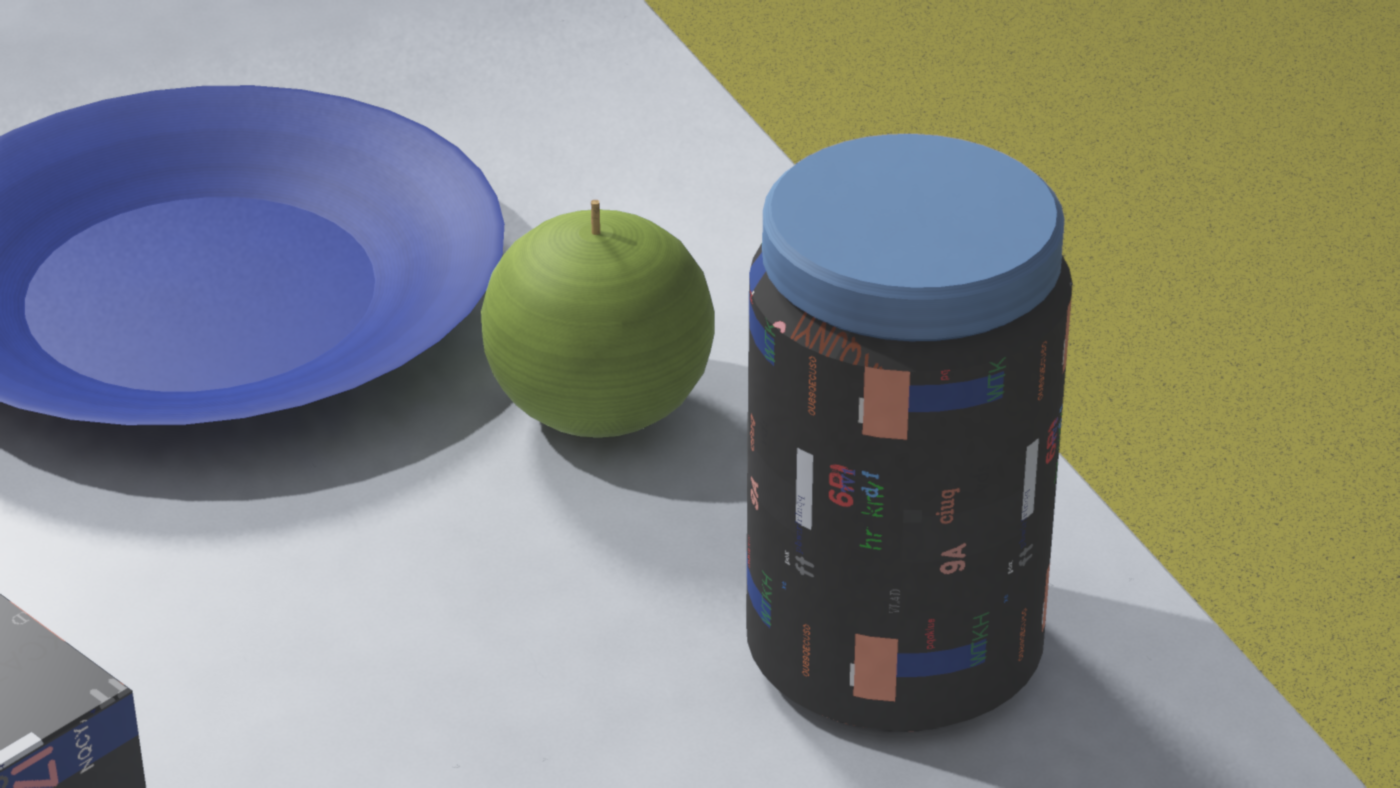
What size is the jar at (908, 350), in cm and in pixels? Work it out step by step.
Physical size ~ 14.9 cm
Opposite edges: (901, 731), (913, 134)
Apparent size = sqrt((913 - 901)**2 + (731 - 134)**2) = 597 px
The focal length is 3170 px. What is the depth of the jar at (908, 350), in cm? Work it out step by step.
Distance from the camera = focal length * physical size / apparent size = 3170 * 14.9 / 597 = 79.1 cm
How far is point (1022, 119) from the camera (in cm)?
244.8
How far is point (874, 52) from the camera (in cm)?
253.3
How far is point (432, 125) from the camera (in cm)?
104.5
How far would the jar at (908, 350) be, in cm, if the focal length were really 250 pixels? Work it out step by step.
Distance from the camera = focal length * physical size / apparent size = 250 * 14.9 / 597 = 6.2 cm
